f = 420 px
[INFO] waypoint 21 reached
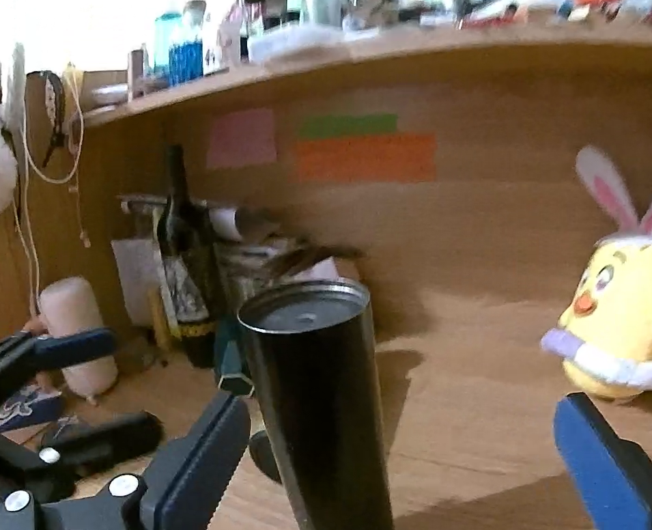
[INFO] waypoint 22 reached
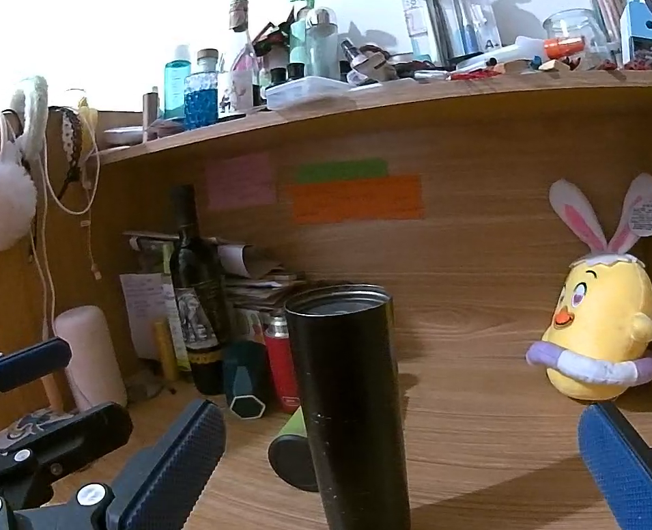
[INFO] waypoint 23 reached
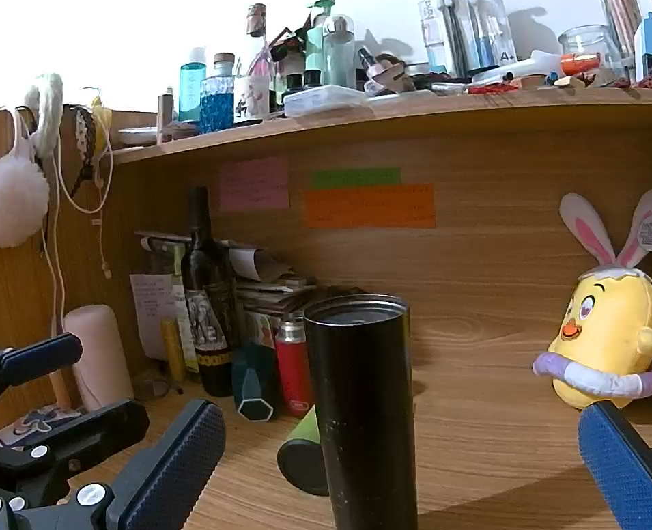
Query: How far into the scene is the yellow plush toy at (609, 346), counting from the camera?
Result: About 36.7 centimetres.
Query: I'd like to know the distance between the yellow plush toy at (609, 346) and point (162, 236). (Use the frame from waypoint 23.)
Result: About 64.0 centimetres.
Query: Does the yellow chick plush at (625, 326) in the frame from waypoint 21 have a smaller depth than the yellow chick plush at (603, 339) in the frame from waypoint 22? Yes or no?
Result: Yes.
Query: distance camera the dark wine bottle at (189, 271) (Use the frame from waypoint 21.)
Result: About 51.6 centimetres.
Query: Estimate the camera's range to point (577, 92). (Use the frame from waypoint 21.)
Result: About 39.7 centimetres.
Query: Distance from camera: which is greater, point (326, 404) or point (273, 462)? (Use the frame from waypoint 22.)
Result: Point (273, 462).
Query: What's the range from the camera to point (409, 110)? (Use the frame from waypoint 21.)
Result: About 50.8 centimetres.
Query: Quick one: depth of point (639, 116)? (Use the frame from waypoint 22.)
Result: About 40.5 centimetres.
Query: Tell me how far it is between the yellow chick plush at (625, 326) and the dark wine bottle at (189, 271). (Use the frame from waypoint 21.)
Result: About 49.4 centimetres.
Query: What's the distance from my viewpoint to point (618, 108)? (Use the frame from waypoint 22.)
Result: About 37.7 centimetres.
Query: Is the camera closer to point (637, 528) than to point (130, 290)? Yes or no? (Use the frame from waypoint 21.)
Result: Yes.
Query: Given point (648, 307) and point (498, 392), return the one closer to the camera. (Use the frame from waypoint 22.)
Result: Point (648, 307).
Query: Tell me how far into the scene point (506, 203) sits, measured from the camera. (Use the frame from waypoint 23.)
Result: About 54.0 centimetres.
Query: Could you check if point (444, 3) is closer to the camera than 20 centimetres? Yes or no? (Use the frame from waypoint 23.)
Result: No.
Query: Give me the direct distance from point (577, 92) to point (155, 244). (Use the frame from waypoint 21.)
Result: About 58.7 centimetres.
